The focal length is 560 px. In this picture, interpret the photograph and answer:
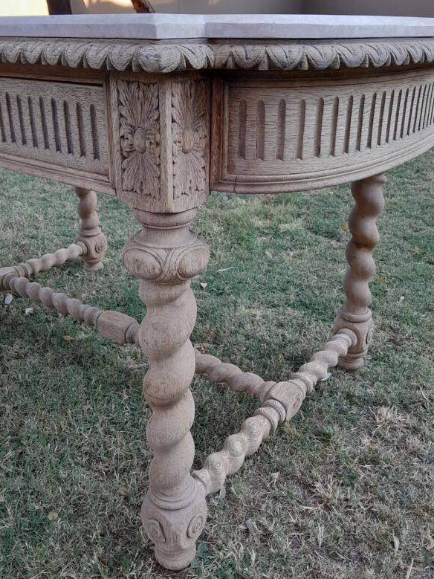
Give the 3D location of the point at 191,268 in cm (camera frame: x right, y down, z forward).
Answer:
(-4, -3, 83)

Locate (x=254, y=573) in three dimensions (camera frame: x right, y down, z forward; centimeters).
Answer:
(7, 52, 103)

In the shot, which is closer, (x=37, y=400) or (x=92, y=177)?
(x=92, y=177)

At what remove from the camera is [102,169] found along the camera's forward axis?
82 cm

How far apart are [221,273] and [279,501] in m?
1.16

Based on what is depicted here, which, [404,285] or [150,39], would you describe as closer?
[150,39]

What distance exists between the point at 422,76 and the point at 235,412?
0.88 meters

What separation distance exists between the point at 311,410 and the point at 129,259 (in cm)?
83

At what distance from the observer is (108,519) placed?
1.13 metres

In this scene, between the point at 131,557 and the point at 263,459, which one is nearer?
the point at 131,557

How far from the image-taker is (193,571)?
3.41 ft

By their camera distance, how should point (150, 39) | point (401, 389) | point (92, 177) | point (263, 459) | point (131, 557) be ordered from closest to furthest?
point (150, 39) → point (92, 177) → point (131, 557) → point (263, 459) → point (401, 389)

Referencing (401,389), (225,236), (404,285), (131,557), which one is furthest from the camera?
(225,236)

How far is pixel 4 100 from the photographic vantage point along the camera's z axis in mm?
915

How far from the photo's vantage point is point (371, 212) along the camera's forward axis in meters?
1.44

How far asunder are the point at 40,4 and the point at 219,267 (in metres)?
4.12

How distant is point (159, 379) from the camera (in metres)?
0.90

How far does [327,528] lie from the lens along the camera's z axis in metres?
1.13

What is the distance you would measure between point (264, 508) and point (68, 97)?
884 mm

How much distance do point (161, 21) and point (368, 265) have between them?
104 centimetres

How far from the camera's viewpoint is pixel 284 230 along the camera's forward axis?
2.69 metres

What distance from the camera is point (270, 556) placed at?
1.07 m

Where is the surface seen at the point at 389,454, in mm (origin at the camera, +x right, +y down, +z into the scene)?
(404, 387, 1328)
